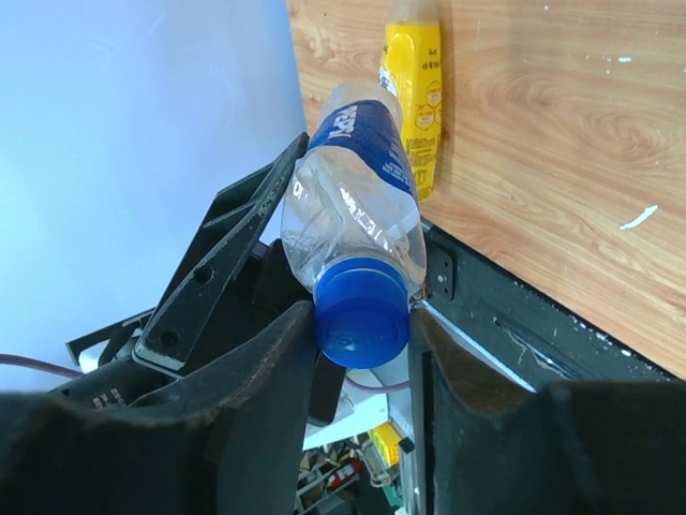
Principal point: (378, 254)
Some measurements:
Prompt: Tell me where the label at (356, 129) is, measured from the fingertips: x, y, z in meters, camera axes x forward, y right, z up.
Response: (0.069, -0.005, 0.077)

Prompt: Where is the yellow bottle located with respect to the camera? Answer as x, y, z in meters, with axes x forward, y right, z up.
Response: (0.403, 0.028, 0.171)

